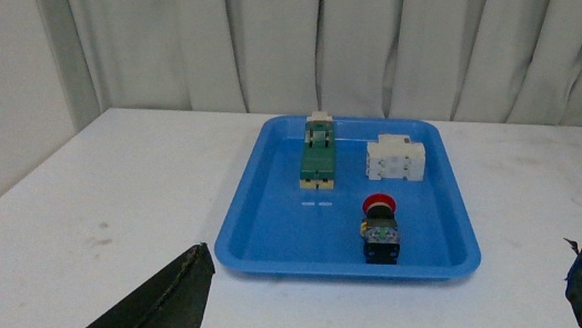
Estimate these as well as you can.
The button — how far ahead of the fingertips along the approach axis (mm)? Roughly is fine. around 282 millimetres
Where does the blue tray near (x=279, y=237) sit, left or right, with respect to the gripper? left
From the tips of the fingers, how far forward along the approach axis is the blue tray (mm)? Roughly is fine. around 303 millimetres
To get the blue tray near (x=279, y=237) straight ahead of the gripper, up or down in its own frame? down
